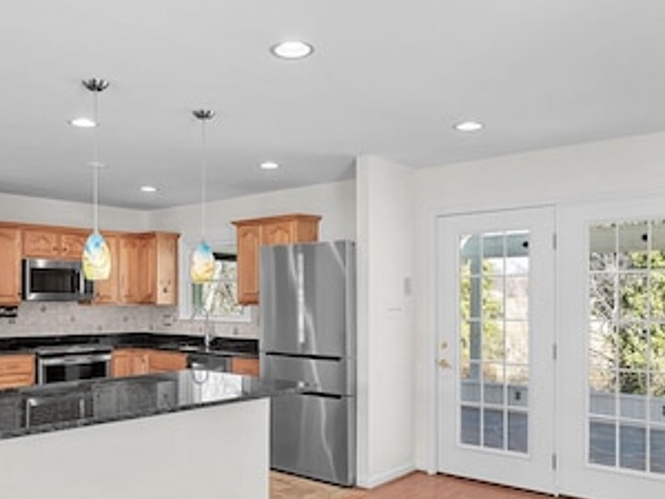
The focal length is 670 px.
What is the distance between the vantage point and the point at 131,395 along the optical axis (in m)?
3.37

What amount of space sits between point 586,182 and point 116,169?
3.52m

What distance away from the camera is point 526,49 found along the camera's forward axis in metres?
2.99

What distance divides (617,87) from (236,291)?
431 centimetres

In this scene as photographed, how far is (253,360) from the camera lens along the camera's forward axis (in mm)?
5942

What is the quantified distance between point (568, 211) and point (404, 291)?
1336mm

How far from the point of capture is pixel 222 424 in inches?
148

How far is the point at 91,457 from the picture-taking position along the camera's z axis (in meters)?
3.09

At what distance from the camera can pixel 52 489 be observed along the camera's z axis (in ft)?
9.56

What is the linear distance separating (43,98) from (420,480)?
149 inches

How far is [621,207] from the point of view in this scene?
464 cm

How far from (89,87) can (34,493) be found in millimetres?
1957

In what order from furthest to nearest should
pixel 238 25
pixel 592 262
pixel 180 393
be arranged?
pixel 592 262, pixel 180 393, pixel 238 25

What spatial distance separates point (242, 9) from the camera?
8.16 feet

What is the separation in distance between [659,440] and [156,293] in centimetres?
505

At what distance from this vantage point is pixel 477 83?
3.43 metres

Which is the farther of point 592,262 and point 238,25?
point 592,262

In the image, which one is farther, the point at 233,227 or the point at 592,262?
the point at 233,227

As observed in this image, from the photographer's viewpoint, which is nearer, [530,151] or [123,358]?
[530,151]

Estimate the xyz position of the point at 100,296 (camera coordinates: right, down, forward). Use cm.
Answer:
(-252, 51, 706)

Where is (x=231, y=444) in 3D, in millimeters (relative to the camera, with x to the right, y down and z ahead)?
(-598, 1149, 3823)

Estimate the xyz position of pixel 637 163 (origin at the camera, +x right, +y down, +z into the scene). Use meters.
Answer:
(1.95, -0.54, 4.58)

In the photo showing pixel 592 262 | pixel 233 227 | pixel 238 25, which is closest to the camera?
pixel 238 25
